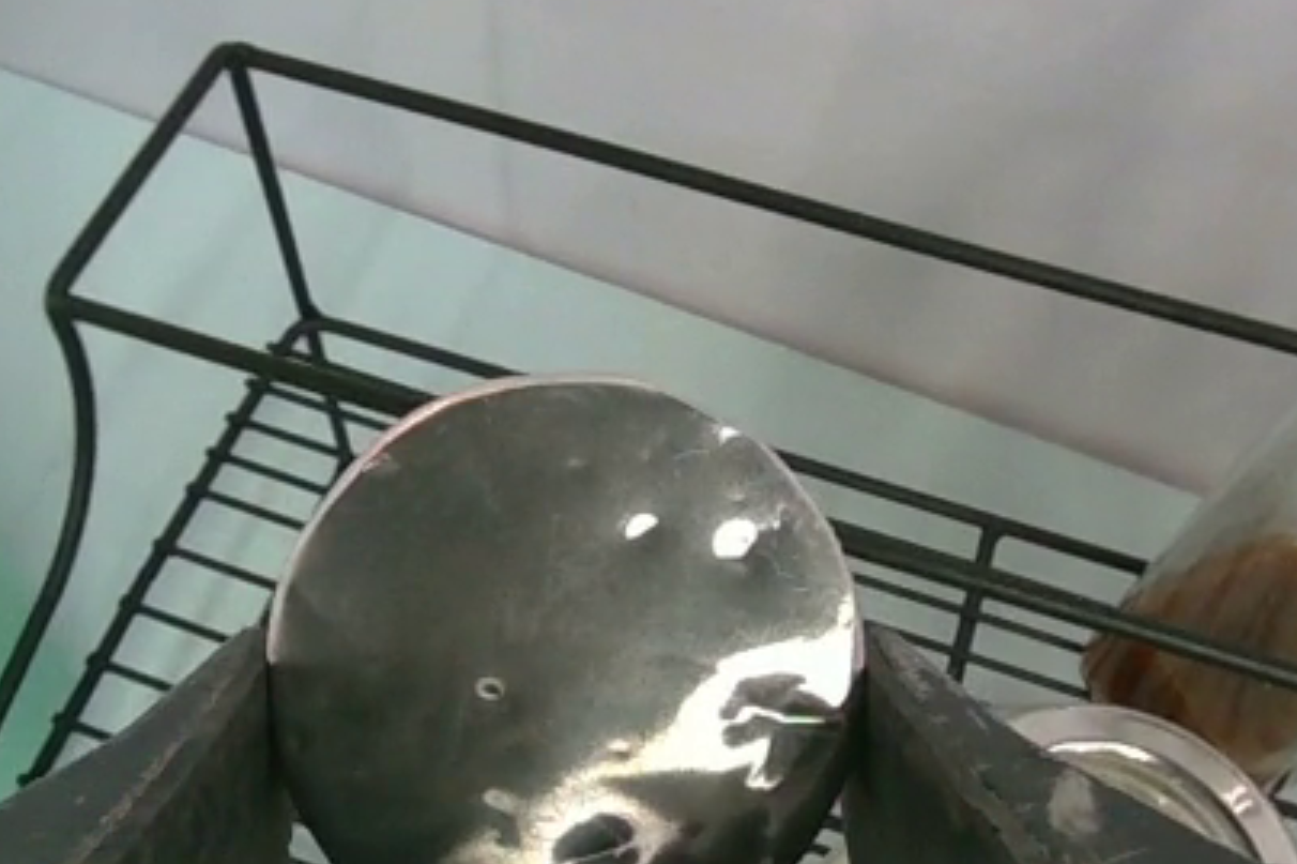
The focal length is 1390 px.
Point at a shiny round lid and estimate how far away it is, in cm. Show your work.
Position in the image: (563, 624)
Endpoints: (271, 672), (858, 672)
Apparent size = 858 − 271 = 587 px
Actual size ≈ 5.4 cm
Distance from the camera = focal length × actual size ÷ apparent size = 1390 × 5.4 ÷ 587 = 12.8 cm
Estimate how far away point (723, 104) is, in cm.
48.8
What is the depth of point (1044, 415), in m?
0.55
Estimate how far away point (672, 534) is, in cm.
12.7
